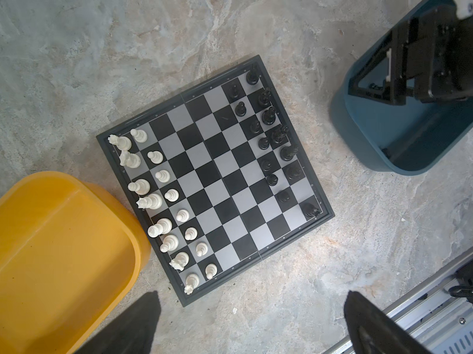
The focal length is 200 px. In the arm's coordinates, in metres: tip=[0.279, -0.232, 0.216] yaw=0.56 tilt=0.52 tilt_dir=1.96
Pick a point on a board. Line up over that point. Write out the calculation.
Board: at (205, 140)
Spot straight below the gripper: (237, 233)
Error right in the image ≈ -0.043 m
Error up in the image ≈ 0.123 m
Image right, in the arm's axes = (cos(yaw), sin(yaw)) = (cos(0.56), sin(0.56)) = (0.847, 0.531)
Image up, in the arm's axes = (-sin(yaw), cos(yaw)) = (-0.531, 0.847)
Move = error right × image right + error up × image up = -0.043 × (0.847, 0.531) + 0.123 × (-0.531, 0.847) = (-0.102, 0.081) m
Target = tip + move = (0.279, -0.232) + (-0.102, 0.081) = (0.177, -0.151) m
Length of the move = √((-0.102)² + 0.081²) = 0.130 m
Lined up already (within 0.02 m)? 0.130 ≥ 0.02, so no
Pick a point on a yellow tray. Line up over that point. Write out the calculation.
Yellow tray: at (64, 245)
Spot straight below the gripper: (237, 233)
Error right in the image ≈ -0.242 m
Error up in the image ≈ -0.013 m
Image right, in the arm's axes = (cos(yaw), sin(yaw)) = (cos(0.56), sin(0.56)) = (0.847, 0.531)
Image up, in the arm's axes = (-sin(yaw), cos(yaw)) = (-0.531, 0.847)
Move = error right × image right + error up × image up = -0.242 × (0.847, 0.531) + (-0.013) × (-0.531, 0.847) = (-0.198, -0.140) m
Target = tip + move = (0.279, -0.232) + (-0.198, -0.140) = (0.081, -0.372) m
Length of the move = √((-0.198)² + (-0.140)²) = 0.242 m
Lined up already (within 0.02 m)? 0.242 ≥ 0.02, so no
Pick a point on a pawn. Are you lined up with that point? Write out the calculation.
Pawn: at (140, 135)
Spot straight below the gripper: (237, 233)
Error right in the image ≈ -0.127 m
Error up in the image ≈ 0.125 m
Image right, in the arm's axes = (cos(yaw), sin(yaw)) = (cos(0.56), sin(0.56)) = (0.847, 0.531)
Image up, in the arm's axes = (-sin(yaw), cos(yaw)) = (-0.531, 0.847)
Move = error right × image right + error up × image up = -0.127 × (0.847, 0.531) + 0.125 × (-0.531, 0.847) = (-0.174, 0.038) m
Target = tip + move = (0.279, -0.232) + (-0.174, 0.038) = (0.105, -0.194) m
Length of the move = √((-0.174)² + 0.038²) = 0.178 m
Lined up (within 0.02 m)? 0.178 ≥ 0.02, so no
